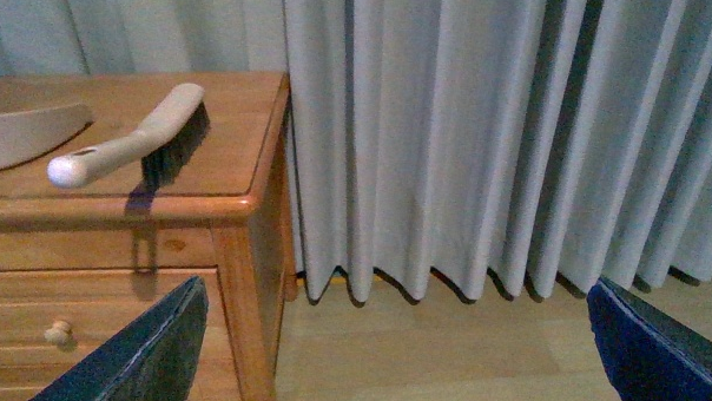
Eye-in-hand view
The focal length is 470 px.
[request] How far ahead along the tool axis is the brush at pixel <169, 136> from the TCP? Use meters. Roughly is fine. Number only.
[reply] 0.35
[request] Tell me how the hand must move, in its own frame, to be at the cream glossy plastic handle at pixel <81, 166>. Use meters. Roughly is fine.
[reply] 0.21 left, 0.09 down and 0.23 forward
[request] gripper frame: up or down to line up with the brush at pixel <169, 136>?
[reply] down
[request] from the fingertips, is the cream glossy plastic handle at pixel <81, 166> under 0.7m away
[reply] yes
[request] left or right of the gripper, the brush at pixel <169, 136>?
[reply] left
